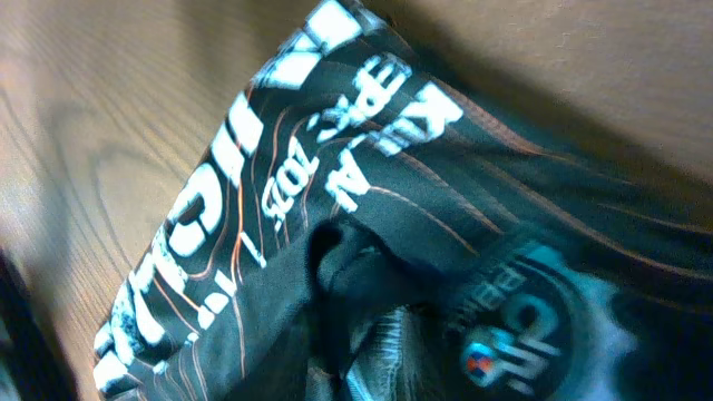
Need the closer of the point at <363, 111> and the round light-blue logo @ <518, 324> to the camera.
the round light-blue logo @ <518, 324>

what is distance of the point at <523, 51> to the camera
~11.3 centimeters

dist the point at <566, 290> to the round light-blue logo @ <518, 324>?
~1.3 centimeters

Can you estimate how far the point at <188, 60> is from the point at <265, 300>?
~16.4 centimeters

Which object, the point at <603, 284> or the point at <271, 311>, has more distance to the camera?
the point at <271, 311>

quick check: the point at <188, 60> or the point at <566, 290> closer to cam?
the point at <566, 290>

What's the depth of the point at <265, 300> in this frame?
~10.9 centimeters

